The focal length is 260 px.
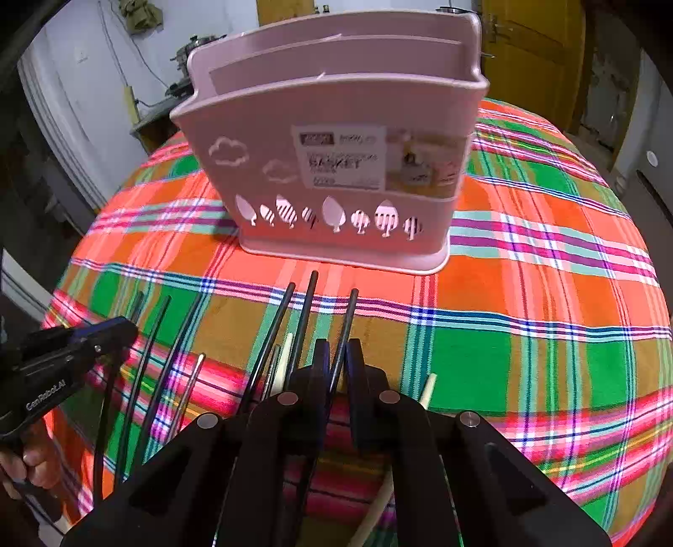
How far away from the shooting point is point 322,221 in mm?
140

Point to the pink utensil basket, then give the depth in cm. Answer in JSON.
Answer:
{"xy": [327, 126], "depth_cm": 8.6}

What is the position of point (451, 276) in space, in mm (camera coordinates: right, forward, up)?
(69, 142, 4)

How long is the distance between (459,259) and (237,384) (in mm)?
149

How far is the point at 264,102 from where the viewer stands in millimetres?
79

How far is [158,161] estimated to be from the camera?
305 mm

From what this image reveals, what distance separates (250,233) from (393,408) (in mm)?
139

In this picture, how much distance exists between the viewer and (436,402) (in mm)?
107

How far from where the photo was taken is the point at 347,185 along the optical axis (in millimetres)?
112

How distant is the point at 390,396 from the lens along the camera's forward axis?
0.259 feet

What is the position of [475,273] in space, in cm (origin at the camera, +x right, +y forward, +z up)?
(8.5, 14.0, 0.6)

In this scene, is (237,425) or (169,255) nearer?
(237,425)

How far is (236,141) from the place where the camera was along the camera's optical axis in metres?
0.100

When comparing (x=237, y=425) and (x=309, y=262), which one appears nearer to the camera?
(x=237, y=425)

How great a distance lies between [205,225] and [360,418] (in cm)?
19.4

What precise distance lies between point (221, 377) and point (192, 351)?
29mm

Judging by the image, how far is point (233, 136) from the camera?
0.320 ft

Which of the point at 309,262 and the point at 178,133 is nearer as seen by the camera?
the point at 309,262

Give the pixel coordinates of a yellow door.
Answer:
(530, 51)
